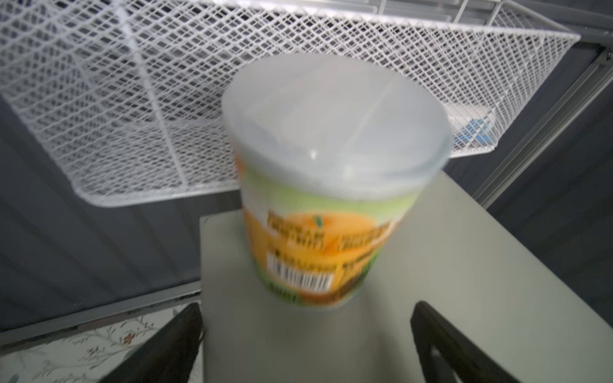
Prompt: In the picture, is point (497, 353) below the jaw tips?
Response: Yes.

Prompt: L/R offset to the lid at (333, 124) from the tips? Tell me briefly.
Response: 0.8 cm right.

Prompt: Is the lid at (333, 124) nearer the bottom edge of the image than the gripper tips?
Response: No.

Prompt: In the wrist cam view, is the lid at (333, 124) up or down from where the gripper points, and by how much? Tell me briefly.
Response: The lid at (333, 124) is 7.7 cm up.

